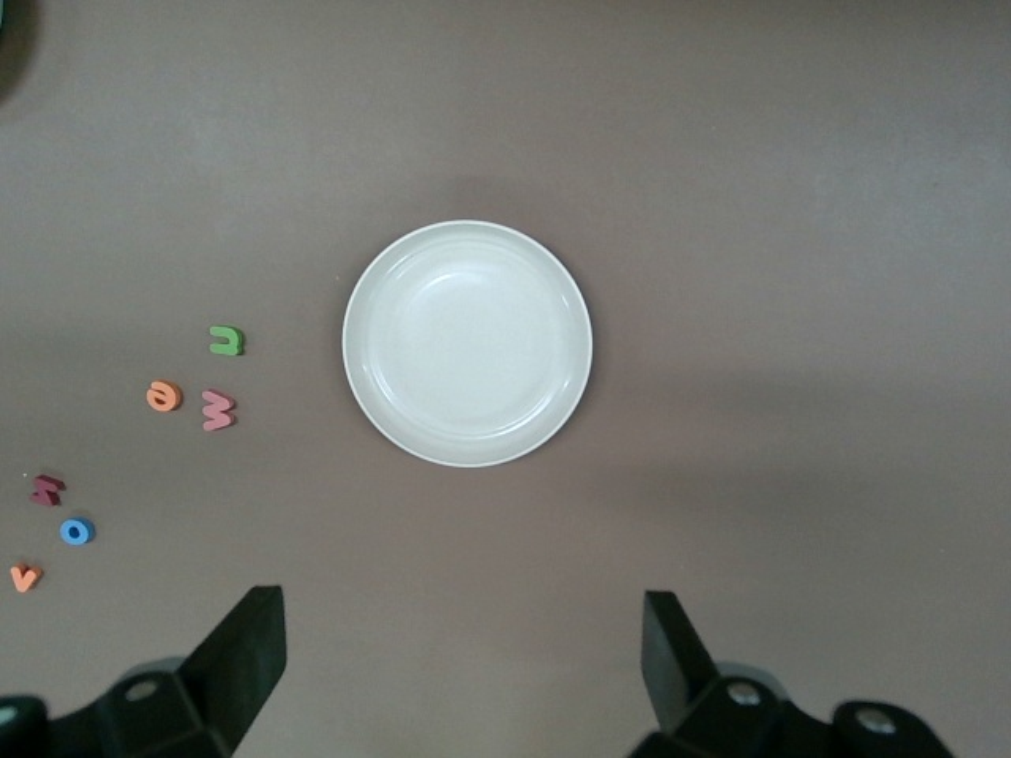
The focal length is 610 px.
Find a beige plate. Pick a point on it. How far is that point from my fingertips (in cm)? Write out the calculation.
Where the fingertips would meet: pixel (469, 604), depth ≈ 16.4 cm
Beige plate: pixel (469, 345), depth ≈ 50.6 cm
Ahead = object depth - fingertip depth = 50.6 - 16.4 = 34.2 cm
Right of the fingertips ≈ -2.2 cm
Down from the fingertips ≈ -9.0 cm
Straight-line distance = sqrt(ahead^2 + right^2 + down^2) = sqrt(34.2^2 + (-2.2)^2 + (-9.0)^2) = 35.4 cm
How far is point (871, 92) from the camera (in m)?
0.460
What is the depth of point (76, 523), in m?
0.550
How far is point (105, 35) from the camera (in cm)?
46.7
